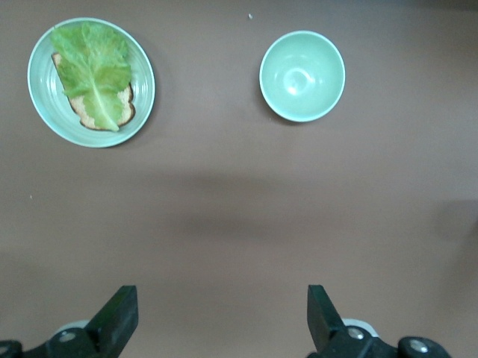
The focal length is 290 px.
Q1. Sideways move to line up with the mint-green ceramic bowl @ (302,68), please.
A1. 0.112 m right.

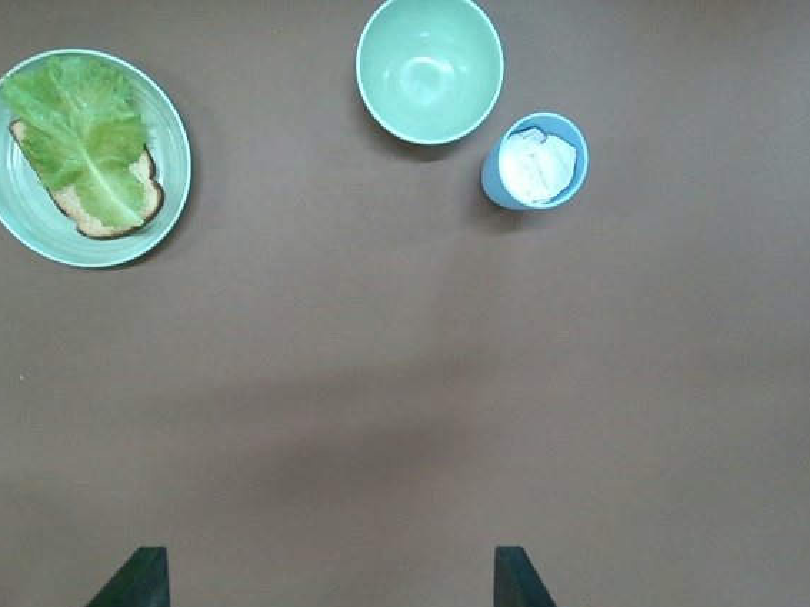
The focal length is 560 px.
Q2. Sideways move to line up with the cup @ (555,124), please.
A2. 0.174 m right.

